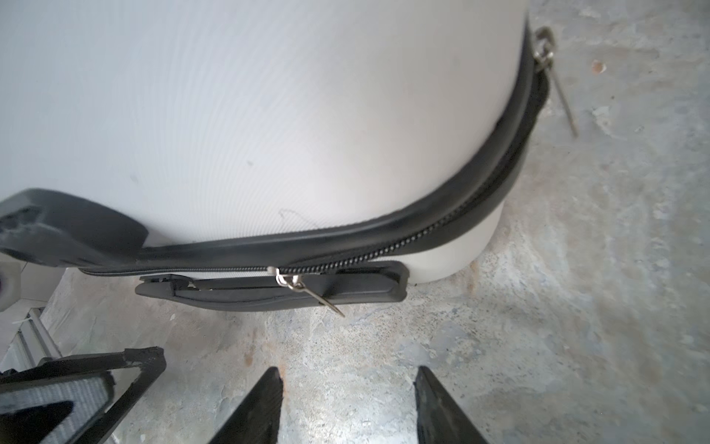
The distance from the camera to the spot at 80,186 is 8.1 centimetres.
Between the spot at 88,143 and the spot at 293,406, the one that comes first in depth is the spot at 88,143.
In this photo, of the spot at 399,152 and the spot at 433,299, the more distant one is the spot at 433,299.
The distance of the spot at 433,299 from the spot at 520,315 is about 5.0 centimetres.
